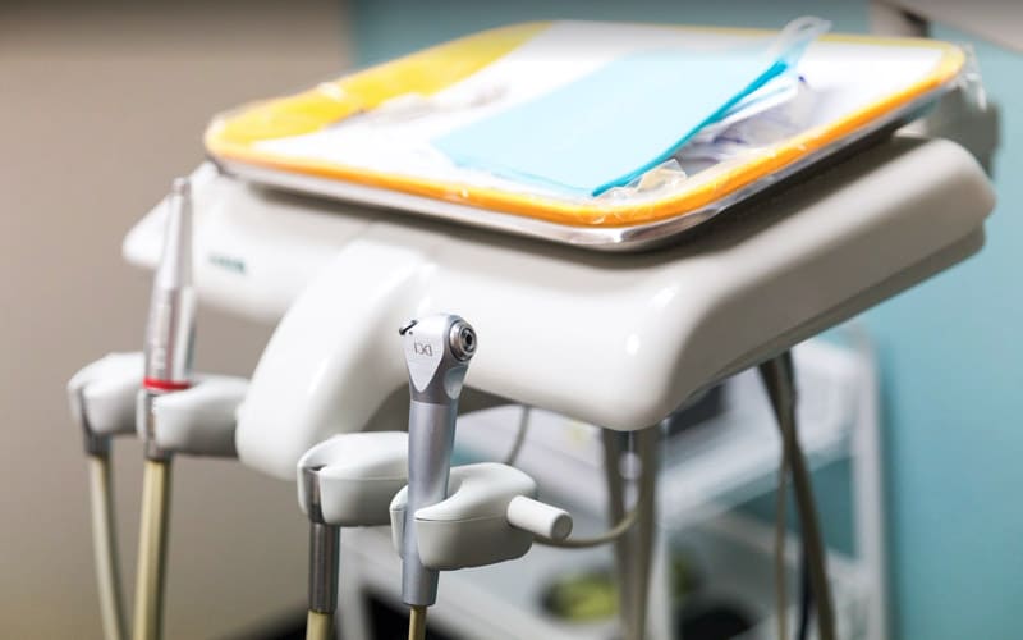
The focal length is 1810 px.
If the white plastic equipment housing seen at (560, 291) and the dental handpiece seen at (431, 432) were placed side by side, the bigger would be the white plastic equipment housing.
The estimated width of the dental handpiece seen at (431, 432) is 0.02 metres.
